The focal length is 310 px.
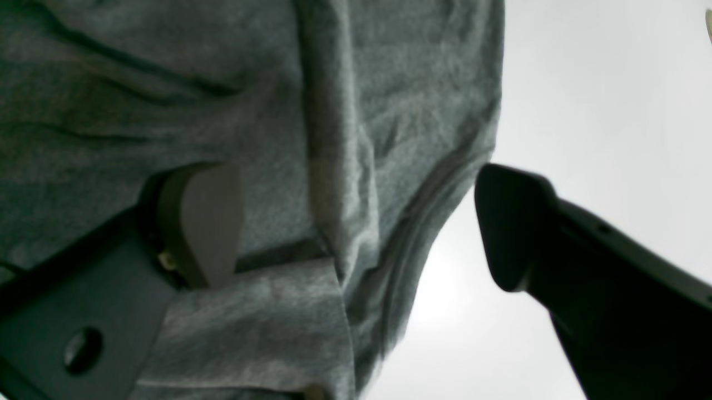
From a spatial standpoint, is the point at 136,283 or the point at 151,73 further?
the point at 151,73

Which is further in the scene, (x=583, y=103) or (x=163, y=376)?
(x=583, y=103)

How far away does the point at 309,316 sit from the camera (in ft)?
0.650

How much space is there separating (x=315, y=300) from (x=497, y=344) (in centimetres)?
17.1

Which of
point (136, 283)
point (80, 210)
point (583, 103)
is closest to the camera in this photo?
point (136, 283)

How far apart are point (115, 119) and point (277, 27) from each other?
10.5cm

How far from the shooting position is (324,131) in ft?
0.627

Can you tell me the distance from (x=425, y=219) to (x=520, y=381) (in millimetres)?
188

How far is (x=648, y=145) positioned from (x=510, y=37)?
179 mm

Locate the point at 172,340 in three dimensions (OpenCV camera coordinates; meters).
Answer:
(-0.107, 0.082, 0.177)

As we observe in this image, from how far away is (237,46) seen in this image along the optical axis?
0.582ft

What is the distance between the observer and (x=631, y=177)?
0.279 meters

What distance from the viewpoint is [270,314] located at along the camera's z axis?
0.631 ft

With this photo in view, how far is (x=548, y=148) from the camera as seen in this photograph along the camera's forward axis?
250 millimetres

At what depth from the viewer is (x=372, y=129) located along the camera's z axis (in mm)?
206

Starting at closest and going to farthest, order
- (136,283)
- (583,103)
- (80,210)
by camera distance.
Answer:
(136,283) → (80,210) → (583,103)

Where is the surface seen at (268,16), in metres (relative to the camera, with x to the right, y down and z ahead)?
(-0.052, -0.110, 0.181)

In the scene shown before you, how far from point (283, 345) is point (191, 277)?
0.455ft

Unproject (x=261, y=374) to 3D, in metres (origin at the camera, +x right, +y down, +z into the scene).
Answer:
(-0.059, 0.110, 0.191)

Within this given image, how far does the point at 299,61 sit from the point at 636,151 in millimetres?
308

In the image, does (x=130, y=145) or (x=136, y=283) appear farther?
(x=130, y=145)

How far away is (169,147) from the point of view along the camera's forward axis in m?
0.175

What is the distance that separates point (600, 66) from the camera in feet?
0.833
